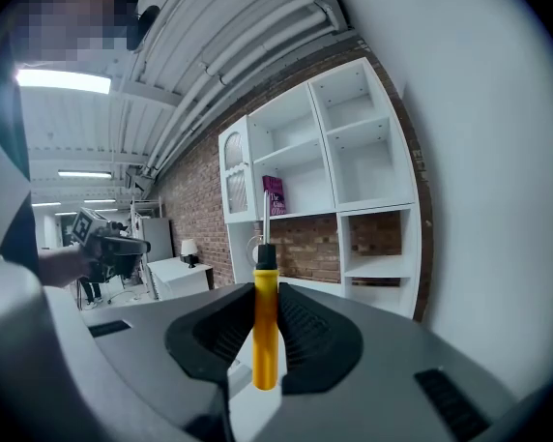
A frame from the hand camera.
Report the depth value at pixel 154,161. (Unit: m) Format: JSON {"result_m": 2.161}
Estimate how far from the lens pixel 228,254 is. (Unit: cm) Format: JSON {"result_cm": 152.0}
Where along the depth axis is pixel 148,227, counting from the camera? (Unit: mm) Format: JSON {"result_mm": 2117}
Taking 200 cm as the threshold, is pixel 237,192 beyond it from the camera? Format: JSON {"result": false}
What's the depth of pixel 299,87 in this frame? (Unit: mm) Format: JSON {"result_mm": 578}
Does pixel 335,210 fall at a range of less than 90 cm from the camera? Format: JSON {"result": true}
